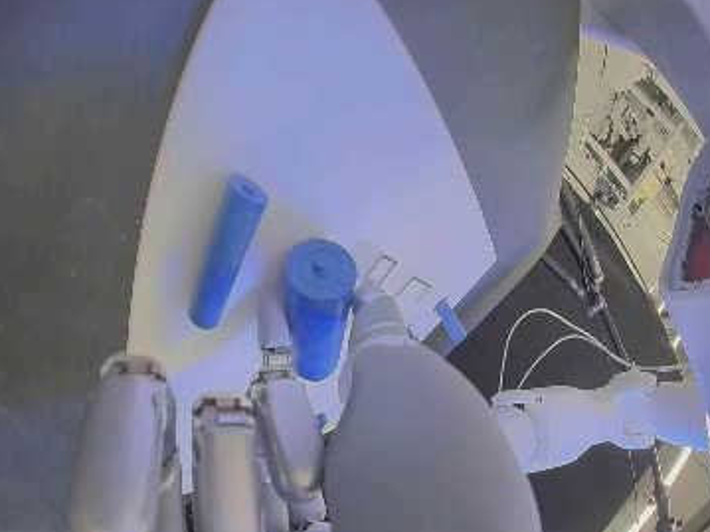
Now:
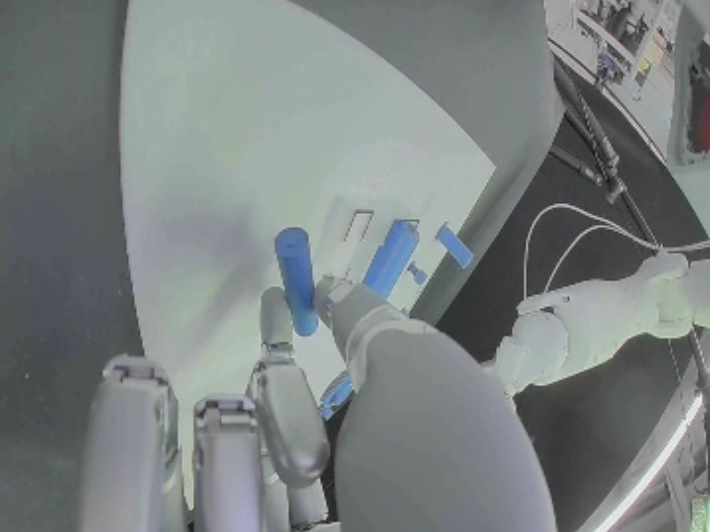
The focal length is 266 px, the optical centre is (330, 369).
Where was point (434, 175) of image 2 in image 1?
[448, 248]
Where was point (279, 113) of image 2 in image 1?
[345, 125]
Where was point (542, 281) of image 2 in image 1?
[517, 379]
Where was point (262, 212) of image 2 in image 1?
[297, 218]
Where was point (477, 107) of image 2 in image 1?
[498, 198]
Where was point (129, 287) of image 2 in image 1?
[136, 236]
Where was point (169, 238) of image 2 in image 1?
[198, 198]
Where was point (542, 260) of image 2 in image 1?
[520, 358]
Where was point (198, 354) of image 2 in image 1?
[186, 348]
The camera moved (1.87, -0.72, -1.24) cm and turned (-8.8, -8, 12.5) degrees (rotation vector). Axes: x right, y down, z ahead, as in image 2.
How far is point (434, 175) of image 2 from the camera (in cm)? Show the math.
In image 1: (448, 248)
Lens distortion: too large to triangulate
Depth by eye ≈ 18.8 cm
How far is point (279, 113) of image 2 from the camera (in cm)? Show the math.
In image 1: (345, 125)
Lens distortion: too large to triangulate
Depth by eye ≈ 8.4 cm
